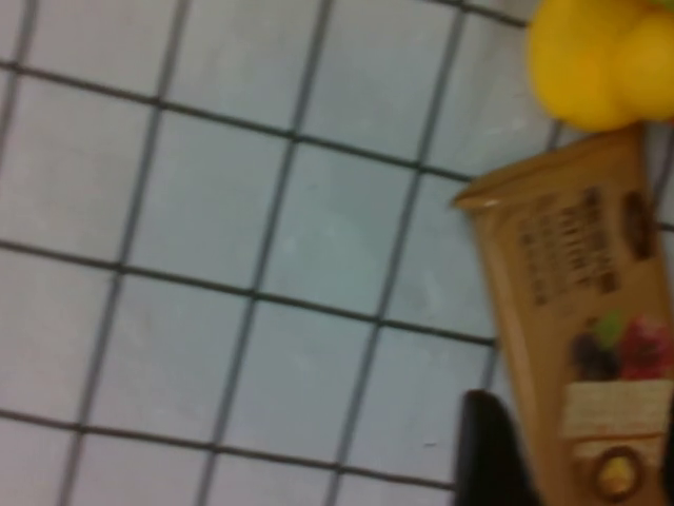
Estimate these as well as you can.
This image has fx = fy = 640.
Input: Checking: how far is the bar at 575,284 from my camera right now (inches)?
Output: Roughly 8.5 in.
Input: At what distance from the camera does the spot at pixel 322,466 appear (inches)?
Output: Roughly 8.1 in.
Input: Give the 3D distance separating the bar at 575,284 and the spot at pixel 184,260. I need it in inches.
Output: Roughly 5.0 in.
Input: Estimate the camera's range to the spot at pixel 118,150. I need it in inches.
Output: Roughly 7.3 in.
